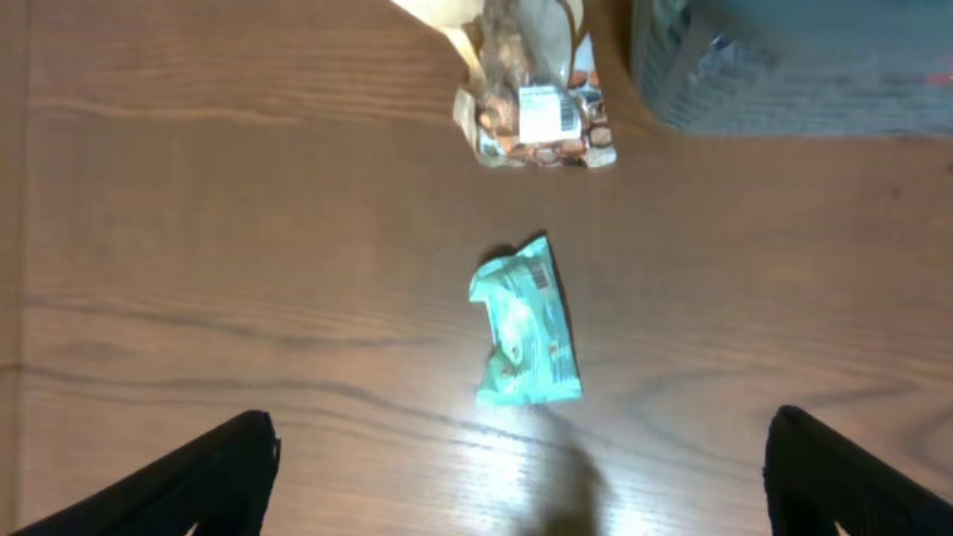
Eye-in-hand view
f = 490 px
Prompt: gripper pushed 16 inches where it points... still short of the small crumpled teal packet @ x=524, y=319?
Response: No.

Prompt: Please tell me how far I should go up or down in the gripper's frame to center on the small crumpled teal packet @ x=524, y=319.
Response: Down 4.7 inches.

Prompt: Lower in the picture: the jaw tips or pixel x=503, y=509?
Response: Pixel x=503, y=509.

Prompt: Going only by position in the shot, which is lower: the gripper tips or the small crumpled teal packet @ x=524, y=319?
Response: The gripper tips.

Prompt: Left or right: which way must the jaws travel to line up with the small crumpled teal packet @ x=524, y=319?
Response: Right.

